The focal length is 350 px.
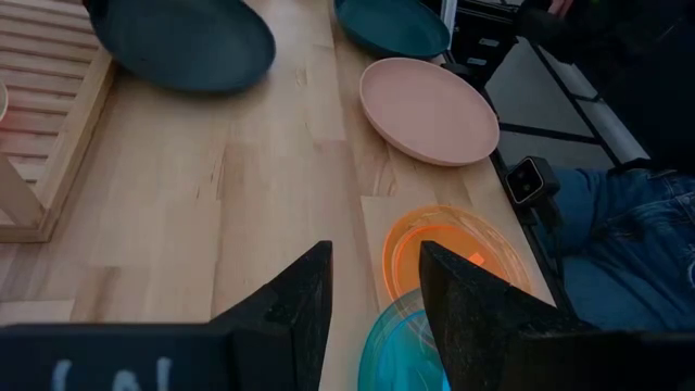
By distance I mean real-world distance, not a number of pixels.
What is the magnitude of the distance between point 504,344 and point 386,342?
23.9 centimetres

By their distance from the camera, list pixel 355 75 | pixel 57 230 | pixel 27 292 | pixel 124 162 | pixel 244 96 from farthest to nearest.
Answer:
pixel 355 75
pixel 244 96
pixel 124 162
pixel 57 230
pixel 27 292

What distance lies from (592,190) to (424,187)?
0.283 m

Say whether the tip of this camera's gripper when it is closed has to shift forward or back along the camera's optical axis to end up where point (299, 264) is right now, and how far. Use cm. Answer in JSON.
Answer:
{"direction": "back", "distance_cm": 2.3}

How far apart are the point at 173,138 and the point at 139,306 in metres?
0.171

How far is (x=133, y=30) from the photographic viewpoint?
0.404m

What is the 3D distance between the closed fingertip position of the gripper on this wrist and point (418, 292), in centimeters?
22.5

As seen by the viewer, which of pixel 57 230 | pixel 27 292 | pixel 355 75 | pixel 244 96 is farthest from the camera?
pixel 355 75

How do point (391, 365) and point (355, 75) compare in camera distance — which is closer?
point (391, 365)

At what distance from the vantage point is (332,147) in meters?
0.409

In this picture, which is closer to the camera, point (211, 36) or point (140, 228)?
point (140, 228)

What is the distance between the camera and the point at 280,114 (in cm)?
41.6

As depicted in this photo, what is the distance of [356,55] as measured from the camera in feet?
1.740

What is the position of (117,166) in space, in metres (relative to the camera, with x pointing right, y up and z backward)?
(-0.213, 0.030, -0.321)

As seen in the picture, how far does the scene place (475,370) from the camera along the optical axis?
2.83 inches

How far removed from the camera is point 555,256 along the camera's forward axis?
43.0cm

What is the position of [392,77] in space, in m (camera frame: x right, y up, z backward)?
(0.061, 0.175, -0.503)

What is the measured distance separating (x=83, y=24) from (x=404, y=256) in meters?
0.449

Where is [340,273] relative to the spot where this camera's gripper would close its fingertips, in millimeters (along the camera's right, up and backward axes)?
(-19, -48, -214)

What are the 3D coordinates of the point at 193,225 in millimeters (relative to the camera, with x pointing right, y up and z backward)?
(-137, -23, -309)

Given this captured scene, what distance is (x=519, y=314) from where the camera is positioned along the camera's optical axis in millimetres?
63

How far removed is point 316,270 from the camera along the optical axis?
0.270 ft

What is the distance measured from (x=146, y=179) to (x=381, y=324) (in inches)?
9.71

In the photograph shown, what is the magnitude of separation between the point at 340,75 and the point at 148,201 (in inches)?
11.85

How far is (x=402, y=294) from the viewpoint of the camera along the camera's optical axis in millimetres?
326

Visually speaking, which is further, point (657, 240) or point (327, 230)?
point (657, 240)

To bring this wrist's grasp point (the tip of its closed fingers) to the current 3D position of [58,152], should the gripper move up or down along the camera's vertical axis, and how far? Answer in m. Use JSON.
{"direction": "up", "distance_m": 0.059}
